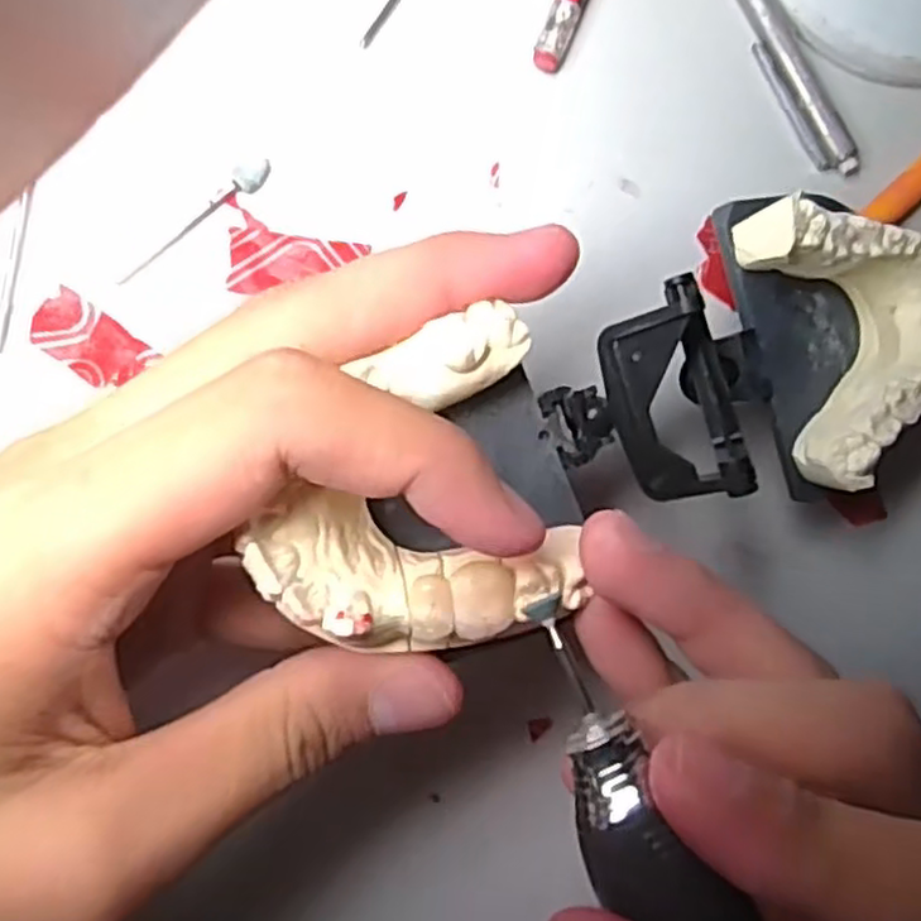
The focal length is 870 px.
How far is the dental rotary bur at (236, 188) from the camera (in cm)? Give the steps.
Edges: (125, 285), (257, 161)
Real size: about 4.4 cm
Apparent size = sqrt((257 - 125)^2 + (285 - 161)^2) = 181 px
Depth = focal length * real size / apparent size = 870 * 4.4 / 181 = 21.1 cm
